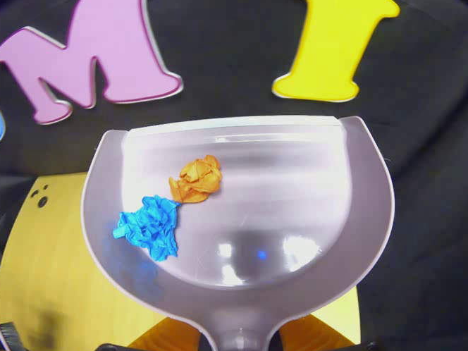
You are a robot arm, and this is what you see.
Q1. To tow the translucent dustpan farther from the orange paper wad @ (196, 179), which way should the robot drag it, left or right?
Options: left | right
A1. right

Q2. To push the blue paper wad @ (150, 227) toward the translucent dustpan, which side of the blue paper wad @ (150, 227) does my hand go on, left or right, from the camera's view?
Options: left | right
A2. left

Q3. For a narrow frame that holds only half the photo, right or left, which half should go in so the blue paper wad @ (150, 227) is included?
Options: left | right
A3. left

